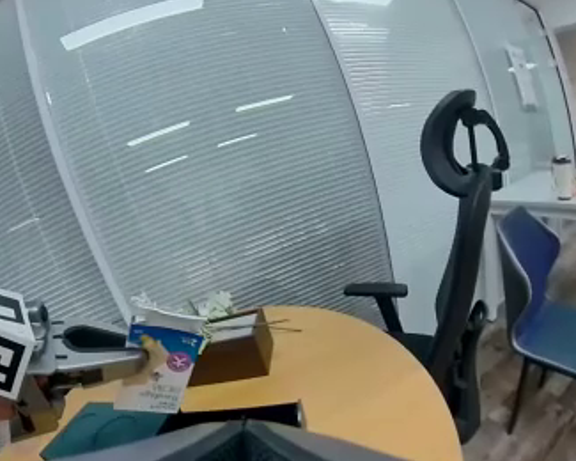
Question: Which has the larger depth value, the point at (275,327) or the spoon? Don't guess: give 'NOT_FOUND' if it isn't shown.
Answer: NOT_FOUND

Question: How far is the bandage box from where the picture was taken? Don't guess: give 'NOT_FOUND' if it isn't shown.
Answer: 10.3 inches

